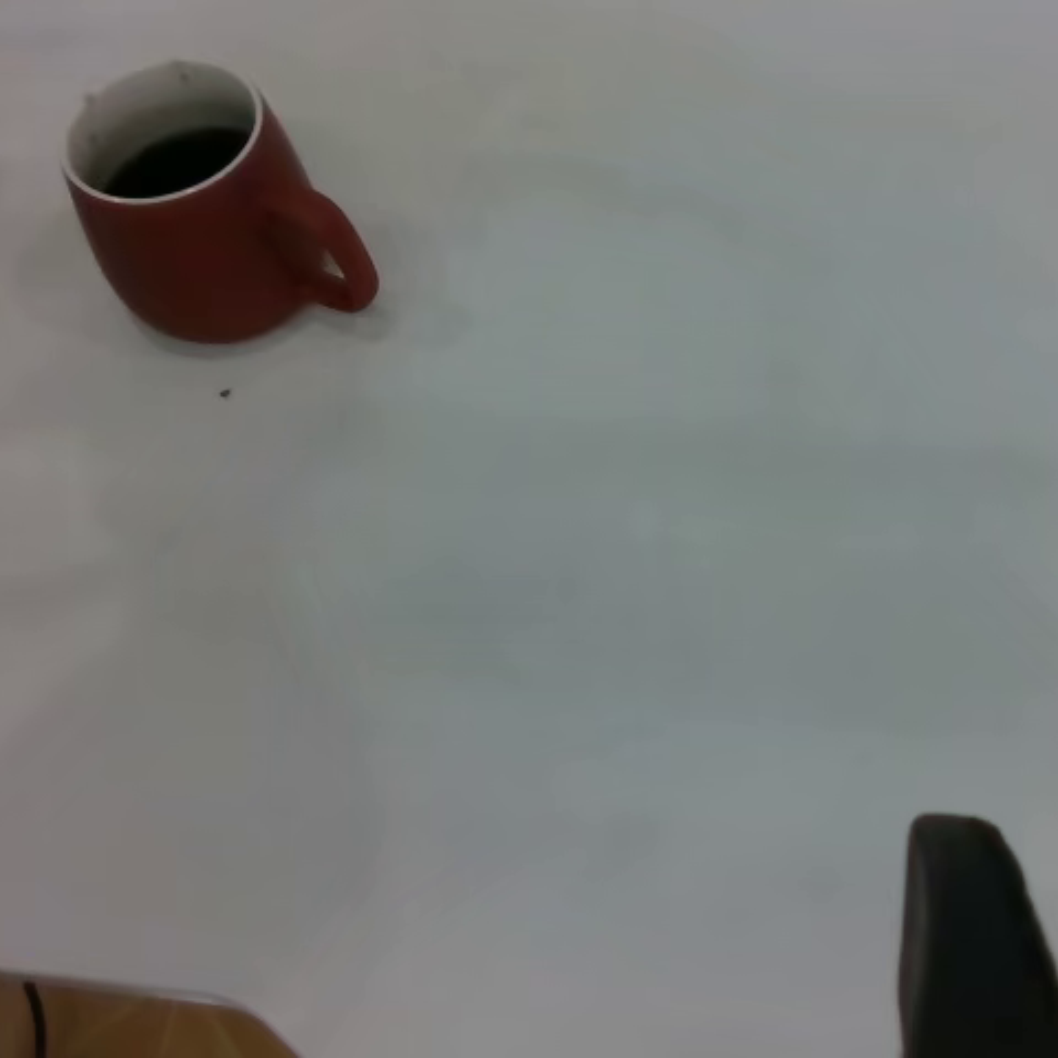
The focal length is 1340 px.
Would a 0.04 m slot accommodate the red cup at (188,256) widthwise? No
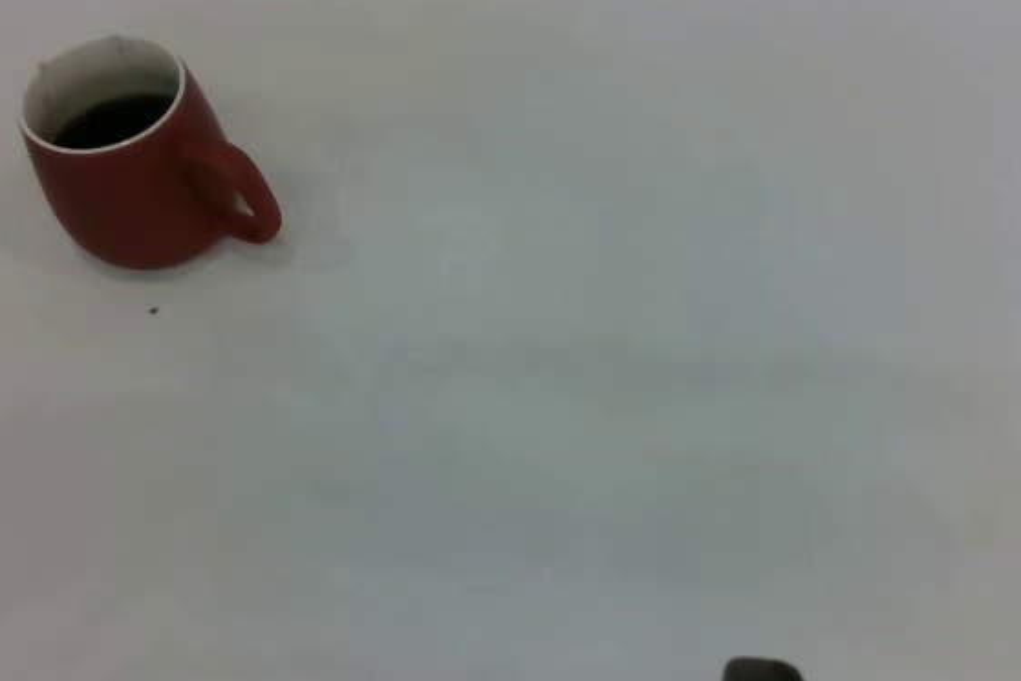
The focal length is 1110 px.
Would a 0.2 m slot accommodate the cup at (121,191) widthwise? Yes
